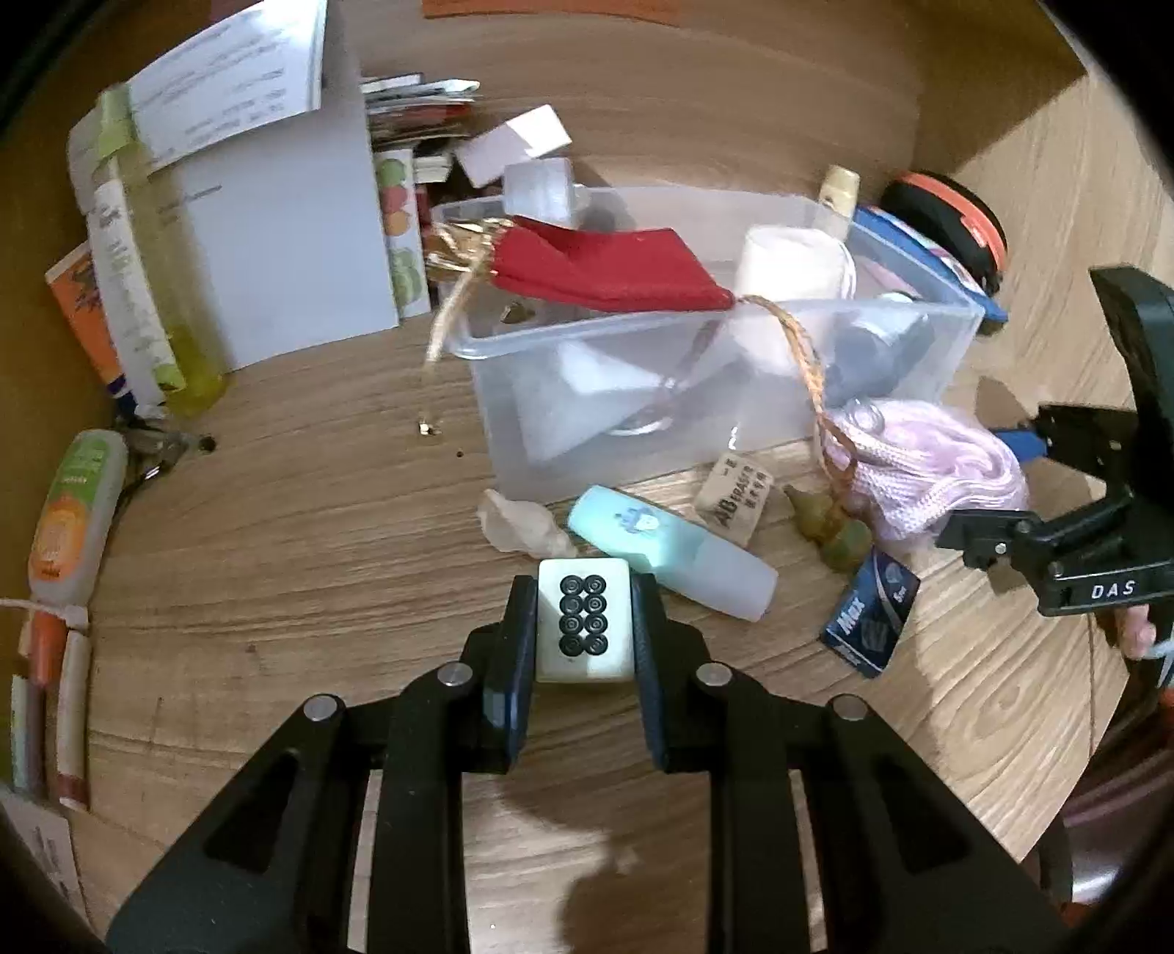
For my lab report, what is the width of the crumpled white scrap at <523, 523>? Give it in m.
Approx. 0.017 m.

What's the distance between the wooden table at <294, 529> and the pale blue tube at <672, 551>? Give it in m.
Approx. 0.143 m.

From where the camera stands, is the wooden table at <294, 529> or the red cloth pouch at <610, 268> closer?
The red cloth pouch.

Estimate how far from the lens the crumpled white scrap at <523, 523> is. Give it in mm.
Approx. 143 mm.

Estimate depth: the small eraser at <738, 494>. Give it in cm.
Approx. 15.7 cm.

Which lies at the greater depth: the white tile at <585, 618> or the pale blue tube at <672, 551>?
The pale blue tube.

